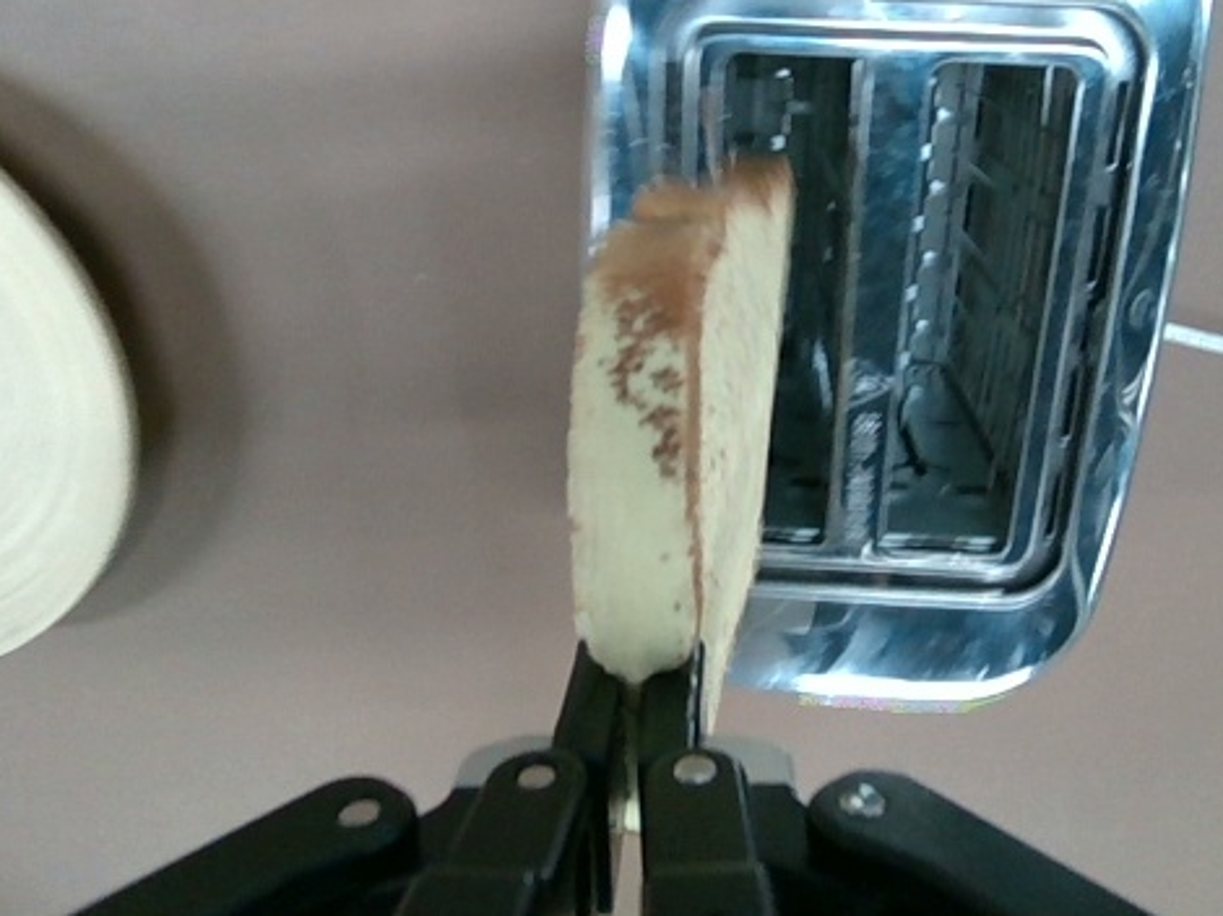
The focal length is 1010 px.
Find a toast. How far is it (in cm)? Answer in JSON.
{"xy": [677, 425], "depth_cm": 14.1}
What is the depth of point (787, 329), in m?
0.29
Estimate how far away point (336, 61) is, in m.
0.43
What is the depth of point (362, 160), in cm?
44.4
